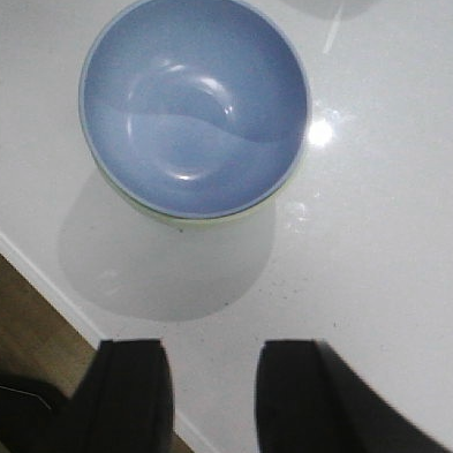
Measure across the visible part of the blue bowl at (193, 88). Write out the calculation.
True size ≈ 13.4 cm
Opposite edges: (80, 104), (307, 104)
Apparent size = 307 − 80 = 227 px
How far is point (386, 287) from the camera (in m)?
0.369
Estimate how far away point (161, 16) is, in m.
0.343
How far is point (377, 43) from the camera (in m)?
0.440
